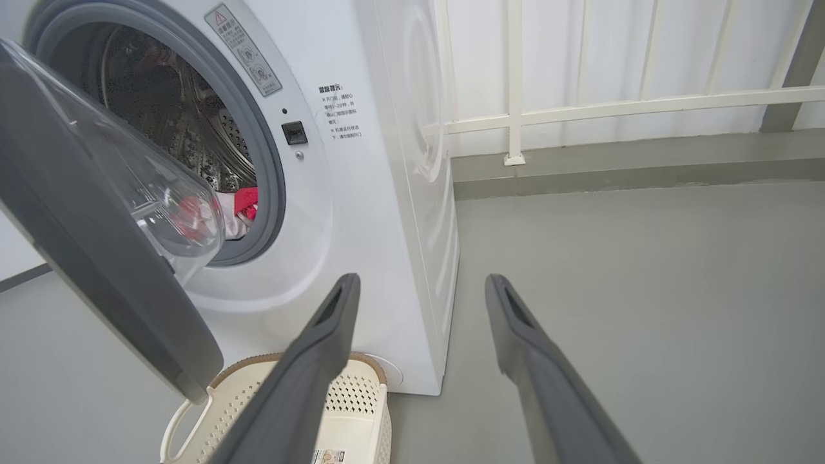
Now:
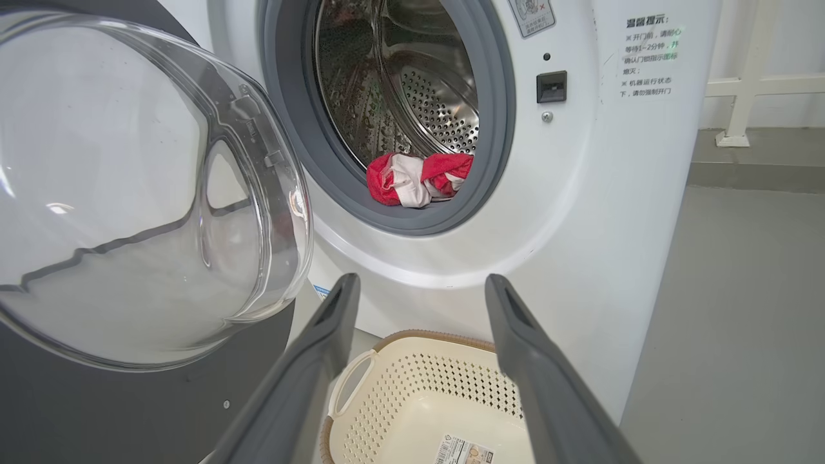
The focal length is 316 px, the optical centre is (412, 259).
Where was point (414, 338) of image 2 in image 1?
[256, 365]
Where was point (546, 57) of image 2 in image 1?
[284, 111]
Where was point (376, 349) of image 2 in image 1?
[213, 385]
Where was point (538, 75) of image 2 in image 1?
[282, 125]
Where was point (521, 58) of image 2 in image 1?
[267, 111]
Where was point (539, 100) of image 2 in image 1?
[289, 143]
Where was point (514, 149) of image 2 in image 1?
[286, 181]
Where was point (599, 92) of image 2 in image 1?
[320, 137]
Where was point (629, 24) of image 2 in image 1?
[321, 90]
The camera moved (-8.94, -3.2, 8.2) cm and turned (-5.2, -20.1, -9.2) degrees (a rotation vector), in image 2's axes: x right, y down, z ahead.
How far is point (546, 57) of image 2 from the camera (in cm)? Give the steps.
In image 1: (284, 111)
Lens distortion: small
Without the rotation = (284, 111) rotated by (5.2, 20.1, 9.2) degrees = (424, 75)
Parallax in x = 424 − 546 = -122 px
Pixels from centre = 424 − 412 = 12 px
Depth = (focal length × move right − pixels from centre × move ahead) / parallax = (316 × (-8.94) − 12 × 8.2) / (-122) = (-2825.04 − 98.4) / (-122) = -2923.44 / (-122) = 24.0 cm
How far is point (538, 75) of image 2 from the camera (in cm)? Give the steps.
In image 1: (282, 125)
Lens distortion: small
Without the rotation = (282, 125) rotated by (5.2, 20.1, 9.2) degrees = (420, 90)
Parallax in x = 420 − 538 = -118 px
Pixels from centre = 420 − 412 = 8 px
Depth = (focal length × move right − pixels from centre × move ahead) / parallax = (316 × (-8.94) − 8 × 8.2) / (-118) = (-2825.04 − 65.6) / (-118) = -2890.64 / (-118) = 24.5 cm
